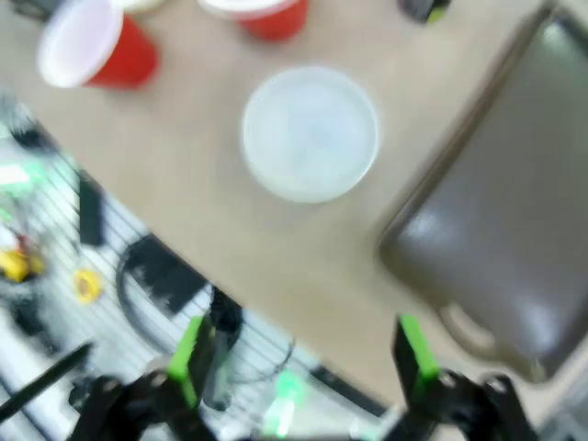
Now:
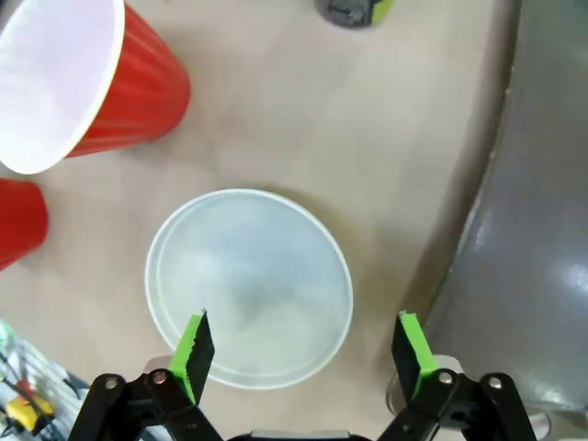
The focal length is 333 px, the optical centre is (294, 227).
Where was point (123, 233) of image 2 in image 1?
[222, 93]
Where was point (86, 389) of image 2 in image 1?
[88, 251]
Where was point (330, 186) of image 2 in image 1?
[374, 103]
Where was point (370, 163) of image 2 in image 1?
[402, 98]
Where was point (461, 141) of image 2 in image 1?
[460, 105]
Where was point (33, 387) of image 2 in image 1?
[30, 244]
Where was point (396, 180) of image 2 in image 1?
[414, 113]
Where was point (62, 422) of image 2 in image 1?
[43, 285]
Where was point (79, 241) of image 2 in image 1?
[181, 90]
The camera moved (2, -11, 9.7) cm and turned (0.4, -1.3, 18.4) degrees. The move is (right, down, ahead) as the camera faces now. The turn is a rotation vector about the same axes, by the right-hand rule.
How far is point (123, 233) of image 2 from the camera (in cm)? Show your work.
In image 1: (222, 93)
Lens distortion: too large to triangulate
Depth ≈ 22.2 cm
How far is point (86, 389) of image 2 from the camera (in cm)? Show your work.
In image 1: (88, 251)
Lens distortion: too large to triangulate
Depth ≈ 43.9 cm
